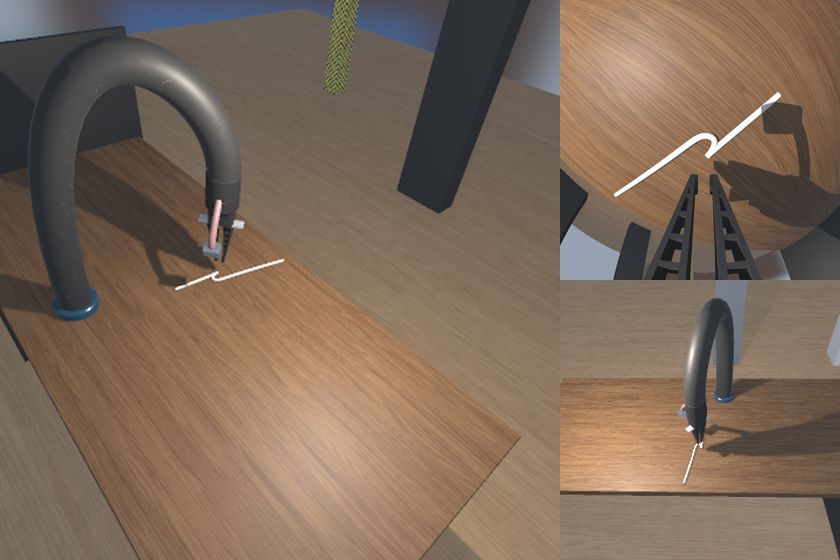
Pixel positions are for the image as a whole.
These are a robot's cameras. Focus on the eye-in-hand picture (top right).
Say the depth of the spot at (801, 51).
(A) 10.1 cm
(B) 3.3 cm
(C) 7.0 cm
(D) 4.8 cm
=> (A)
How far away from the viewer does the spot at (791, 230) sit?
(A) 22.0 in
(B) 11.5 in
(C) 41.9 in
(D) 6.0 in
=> (B)
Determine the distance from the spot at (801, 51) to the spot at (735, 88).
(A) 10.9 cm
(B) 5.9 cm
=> (A)
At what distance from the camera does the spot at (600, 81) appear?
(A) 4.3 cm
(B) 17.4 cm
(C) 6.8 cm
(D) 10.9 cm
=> (D)
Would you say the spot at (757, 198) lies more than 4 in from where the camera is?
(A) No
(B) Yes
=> (B)
